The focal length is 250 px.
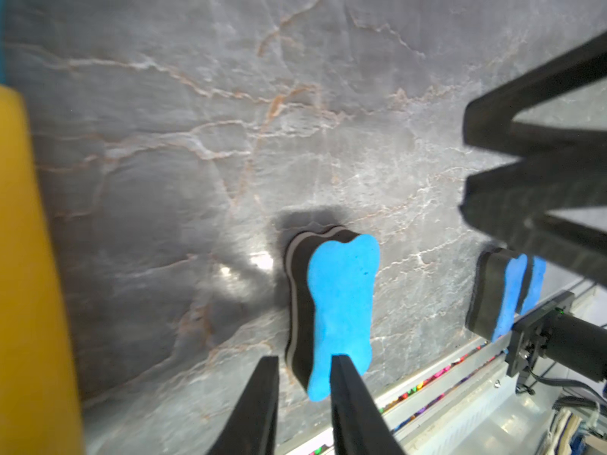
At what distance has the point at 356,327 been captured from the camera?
113mm

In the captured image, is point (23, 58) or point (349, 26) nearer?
point (23, 58)

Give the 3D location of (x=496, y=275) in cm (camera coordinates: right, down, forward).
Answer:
(15.1, 3.5, 20.2)

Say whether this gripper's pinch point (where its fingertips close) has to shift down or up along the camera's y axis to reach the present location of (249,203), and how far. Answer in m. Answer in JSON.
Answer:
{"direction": "up", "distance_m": 0.058}

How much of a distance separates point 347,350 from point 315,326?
0.022 m

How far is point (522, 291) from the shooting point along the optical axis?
0.227m

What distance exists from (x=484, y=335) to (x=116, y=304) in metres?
0.257

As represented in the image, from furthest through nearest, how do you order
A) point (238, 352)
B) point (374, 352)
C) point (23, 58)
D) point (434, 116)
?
point (374, 352) > point (434, 116) > point (238, 352) > point (23, 58)

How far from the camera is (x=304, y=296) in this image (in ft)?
0.335

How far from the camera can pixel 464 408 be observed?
0.274 meters

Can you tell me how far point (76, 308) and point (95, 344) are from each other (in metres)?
0.014

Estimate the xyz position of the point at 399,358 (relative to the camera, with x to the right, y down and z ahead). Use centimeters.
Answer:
(6.7, 8.6, 18.1)

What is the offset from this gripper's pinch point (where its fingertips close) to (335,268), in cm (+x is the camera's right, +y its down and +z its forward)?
(1.4, -3.5, 0.4)

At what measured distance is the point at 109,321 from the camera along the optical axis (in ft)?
0.270

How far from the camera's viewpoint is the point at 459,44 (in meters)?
0.139

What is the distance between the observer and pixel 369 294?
112mm

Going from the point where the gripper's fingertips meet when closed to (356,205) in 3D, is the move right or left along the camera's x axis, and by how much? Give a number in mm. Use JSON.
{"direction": "right", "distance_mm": 28}

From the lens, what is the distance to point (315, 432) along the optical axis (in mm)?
155

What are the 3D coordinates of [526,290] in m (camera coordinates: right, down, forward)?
(0.196, 0.052, 0.228)

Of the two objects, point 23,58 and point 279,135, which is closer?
point 23,58

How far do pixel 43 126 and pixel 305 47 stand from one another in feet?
0.276

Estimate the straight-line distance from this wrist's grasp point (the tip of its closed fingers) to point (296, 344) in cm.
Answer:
1.8

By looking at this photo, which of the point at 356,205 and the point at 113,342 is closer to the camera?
the point at 113,342

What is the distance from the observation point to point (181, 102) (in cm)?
7.9

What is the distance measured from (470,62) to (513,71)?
0.053 m

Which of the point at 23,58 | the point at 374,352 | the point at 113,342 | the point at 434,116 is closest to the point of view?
the point at 23,58

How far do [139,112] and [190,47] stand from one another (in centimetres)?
2.4
